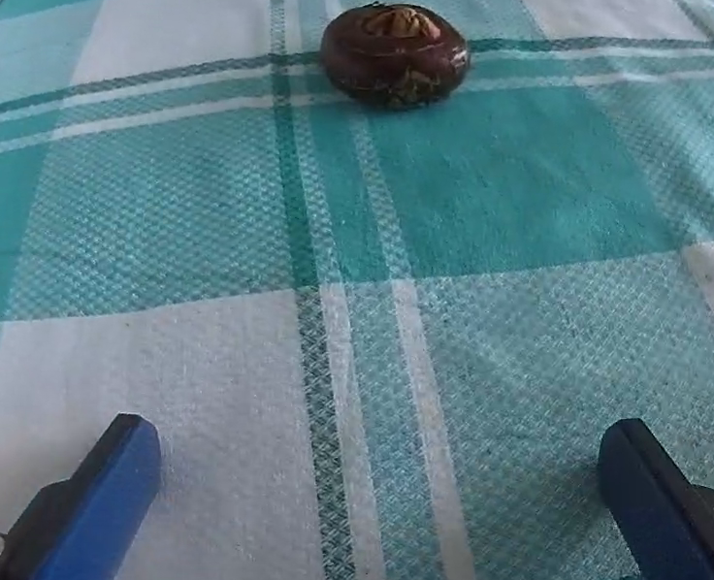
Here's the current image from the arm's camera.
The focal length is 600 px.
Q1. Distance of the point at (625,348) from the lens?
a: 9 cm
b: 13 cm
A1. b

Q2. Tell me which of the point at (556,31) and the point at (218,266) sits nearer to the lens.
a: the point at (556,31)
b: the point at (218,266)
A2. b

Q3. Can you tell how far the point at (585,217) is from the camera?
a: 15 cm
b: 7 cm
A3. a

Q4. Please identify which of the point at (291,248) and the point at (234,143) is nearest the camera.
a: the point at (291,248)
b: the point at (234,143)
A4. a

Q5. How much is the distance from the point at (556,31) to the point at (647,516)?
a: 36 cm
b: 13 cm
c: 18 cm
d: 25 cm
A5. c

